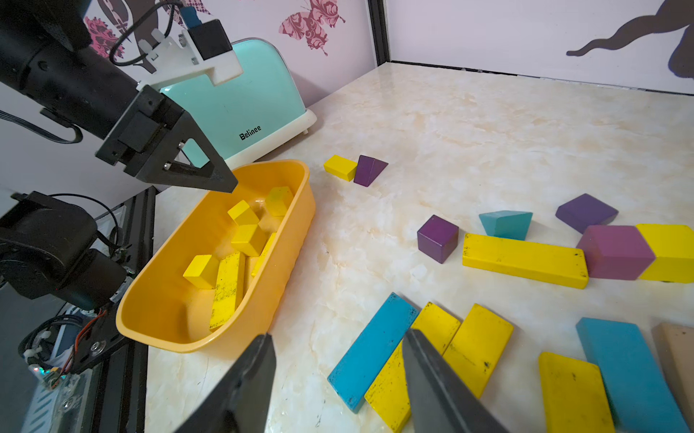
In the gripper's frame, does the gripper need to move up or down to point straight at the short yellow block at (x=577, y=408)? In the gripper's own frame, the vertical direction toward the short yellow block at (x=577, y=408) is down.
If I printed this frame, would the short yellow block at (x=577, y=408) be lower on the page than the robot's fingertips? Yes.
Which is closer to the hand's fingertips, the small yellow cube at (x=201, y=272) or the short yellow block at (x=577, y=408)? Between the small yellow cube at (x=201, y=272) and the short yellow block at (x=577, y=408), the closer to the fingers is the short yellow block.
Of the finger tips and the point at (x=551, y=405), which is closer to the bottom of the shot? The point at (x=551, y=405) is nearer the bottom of the shot than the finger tips.
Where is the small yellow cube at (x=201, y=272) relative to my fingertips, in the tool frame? The hand-frame displacement from the fingertips to the small yellow cube at (x=201, y=272) is 16.9 cm to the left, 11.0 cm down and 16.8 cm forward.
